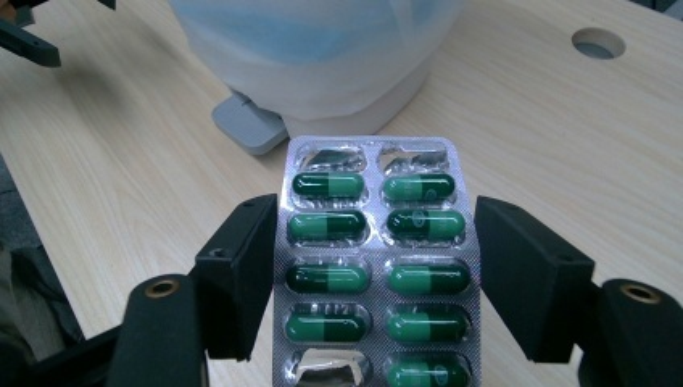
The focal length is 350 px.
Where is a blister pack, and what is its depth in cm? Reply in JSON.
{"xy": [377, 326], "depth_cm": 8.0}
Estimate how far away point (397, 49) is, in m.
0.220
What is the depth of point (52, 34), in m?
0.435
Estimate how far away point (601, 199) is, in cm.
26.9
